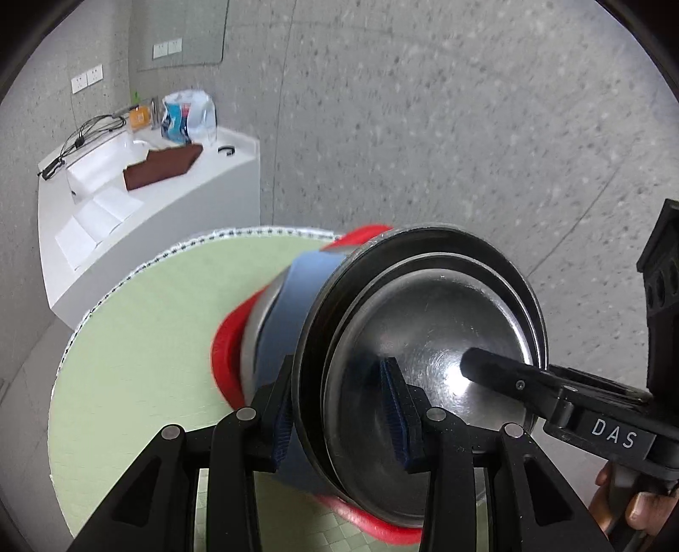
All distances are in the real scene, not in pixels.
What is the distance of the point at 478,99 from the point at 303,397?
39.0cm

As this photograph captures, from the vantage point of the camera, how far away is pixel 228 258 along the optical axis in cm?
31.3

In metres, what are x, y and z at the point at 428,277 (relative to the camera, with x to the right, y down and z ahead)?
(0.048, -0.009, 0.136)

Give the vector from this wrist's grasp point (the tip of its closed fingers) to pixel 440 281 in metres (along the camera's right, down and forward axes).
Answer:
(0.056, -0.042, 0.007)

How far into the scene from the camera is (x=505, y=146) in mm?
264

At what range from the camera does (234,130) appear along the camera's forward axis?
0.55 meters

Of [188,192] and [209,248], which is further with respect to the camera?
[188,192]

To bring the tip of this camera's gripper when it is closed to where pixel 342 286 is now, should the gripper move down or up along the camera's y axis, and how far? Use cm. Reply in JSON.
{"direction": "up", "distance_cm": 3.8}

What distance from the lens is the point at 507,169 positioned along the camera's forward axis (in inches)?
11.15

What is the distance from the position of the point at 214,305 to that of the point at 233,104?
1.780 ft

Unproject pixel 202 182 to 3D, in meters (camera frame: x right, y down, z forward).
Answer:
(-0.312, -0.255, 0.503)

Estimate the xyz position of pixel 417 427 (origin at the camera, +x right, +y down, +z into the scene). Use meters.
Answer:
(0.027, 0.045, 0.078)

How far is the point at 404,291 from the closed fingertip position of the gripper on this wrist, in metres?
0.05

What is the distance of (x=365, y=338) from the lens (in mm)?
126

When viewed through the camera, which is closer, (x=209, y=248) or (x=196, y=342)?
(x=196, y=342)

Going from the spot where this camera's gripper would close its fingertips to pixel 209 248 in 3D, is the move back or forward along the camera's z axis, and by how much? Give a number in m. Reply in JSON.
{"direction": "forward", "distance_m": 0.184}

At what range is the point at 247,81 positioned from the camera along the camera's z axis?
42.1 centimetres

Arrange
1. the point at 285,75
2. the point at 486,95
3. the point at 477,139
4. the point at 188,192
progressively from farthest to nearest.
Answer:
1. the point at 188,192
2. the point at 285,75
3. the point at 477,139
4. the point at 486,95

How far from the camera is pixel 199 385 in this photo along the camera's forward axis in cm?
22.5

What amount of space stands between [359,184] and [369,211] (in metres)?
0.06

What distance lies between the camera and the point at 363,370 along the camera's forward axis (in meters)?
0.12

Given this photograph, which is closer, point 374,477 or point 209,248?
point 374,477

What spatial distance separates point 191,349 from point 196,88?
749 mm

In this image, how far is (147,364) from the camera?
0.22 meters

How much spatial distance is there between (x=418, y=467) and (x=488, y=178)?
0.38 m

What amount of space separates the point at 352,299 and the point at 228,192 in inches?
22.60

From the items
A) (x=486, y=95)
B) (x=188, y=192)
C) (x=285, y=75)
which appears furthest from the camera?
(x=188, y=192)
